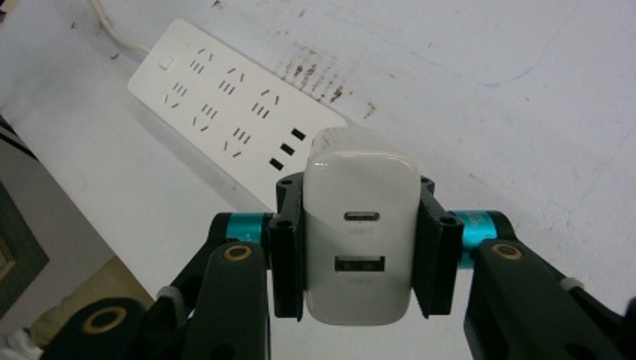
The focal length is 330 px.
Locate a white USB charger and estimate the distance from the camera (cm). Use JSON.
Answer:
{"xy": [360, 242], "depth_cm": 8.6}

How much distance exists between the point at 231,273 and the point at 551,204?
8.90 inches

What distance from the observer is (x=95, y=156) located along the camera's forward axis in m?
0.34

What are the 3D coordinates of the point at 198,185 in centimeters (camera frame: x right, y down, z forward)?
(-10.8, 0.5, 29.7)

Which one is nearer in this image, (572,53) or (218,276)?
(218,276)

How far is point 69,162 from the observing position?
35.3 centimetres

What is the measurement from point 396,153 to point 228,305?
0.05m

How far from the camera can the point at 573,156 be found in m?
0.21

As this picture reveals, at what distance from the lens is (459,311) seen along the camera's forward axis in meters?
0.21

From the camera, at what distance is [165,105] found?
0.29 m

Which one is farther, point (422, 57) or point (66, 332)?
point (422, 57)

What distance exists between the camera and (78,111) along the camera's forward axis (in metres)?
0.37

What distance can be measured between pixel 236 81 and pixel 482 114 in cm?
19.7

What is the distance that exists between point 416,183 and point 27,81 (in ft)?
1.71

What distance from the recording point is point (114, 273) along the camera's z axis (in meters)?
0.42

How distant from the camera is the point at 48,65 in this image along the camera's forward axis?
40.2cm

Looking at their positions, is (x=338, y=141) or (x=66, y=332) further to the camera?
(x=338, y=141)

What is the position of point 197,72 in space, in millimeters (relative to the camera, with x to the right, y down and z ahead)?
(-107, -95, 290)
